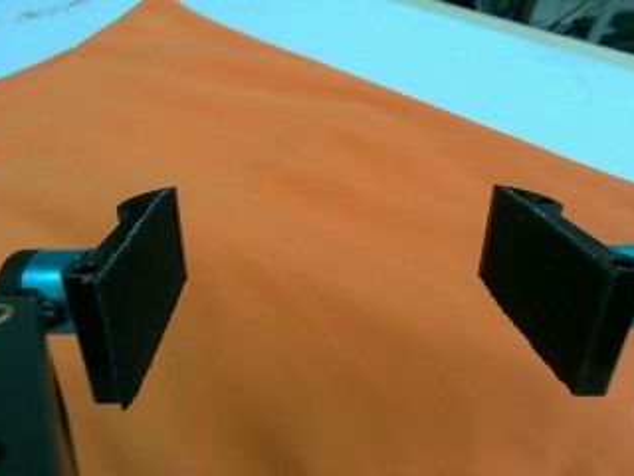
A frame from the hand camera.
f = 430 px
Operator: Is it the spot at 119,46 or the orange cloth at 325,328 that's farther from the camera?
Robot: The spot at 119,46 is the more distant one.
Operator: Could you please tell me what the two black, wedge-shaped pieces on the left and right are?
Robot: The gripper's jaws
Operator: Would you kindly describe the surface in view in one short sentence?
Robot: An orange cloth is spread over a pale blue-white surface.
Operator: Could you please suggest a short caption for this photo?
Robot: Open gripper over orange cloth
